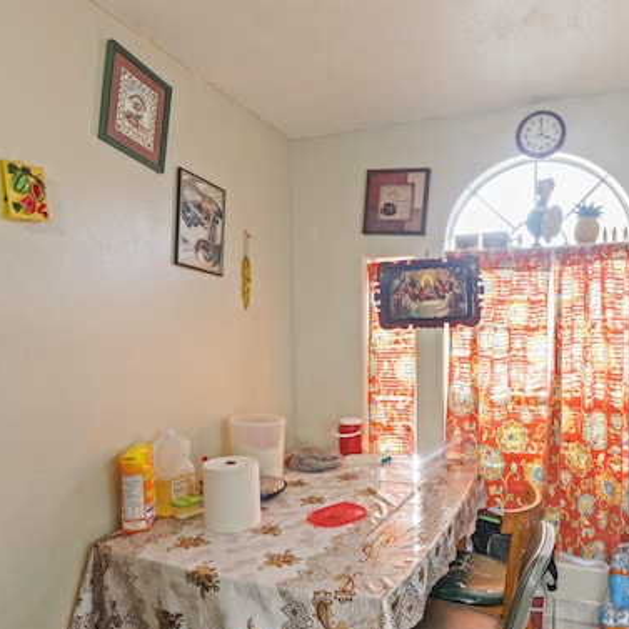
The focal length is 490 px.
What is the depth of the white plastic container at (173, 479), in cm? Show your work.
Endpoints: (166, 429), (171, 516)
Physical size ~ 30.9 cm
Apparent size = sqrt((171 - 166)**2 + (516 - 429)**2) = 87 px
Depth = focal length * physical size / apparent size = 490 * 30.9 / 87 = 174.0 cm
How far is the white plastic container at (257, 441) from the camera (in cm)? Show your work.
Endpoints: (260, 413), (260, 475)
Physical size ~ 25.2 cm
Apparent size = 475 - 413 = 62 px
Depth = focal length * physical size / apparent size = 490 * 25.2 / 62 = 199.2 cm
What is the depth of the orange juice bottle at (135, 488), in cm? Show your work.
Endpoints: (135, 443), (139, 532)
Physical size ~ 28.1 cm
Apparent size = sqrt((139 - 135)**2 + (532 - 443)**2) = 89 px
Depth = focal length * physical size / apparent size = 490 * 28.1 / 89 = 154.7 cm
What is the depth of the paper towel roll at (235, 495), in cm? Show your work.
Endpoints: (231, 455), (231, 533)
Physical size ~ 24.2 cm
Apparent size = 533 - 455 = 78 px
Depth = focal length * physical size / apparent size = 490 * 24.2 / 78 = 152.0 cm
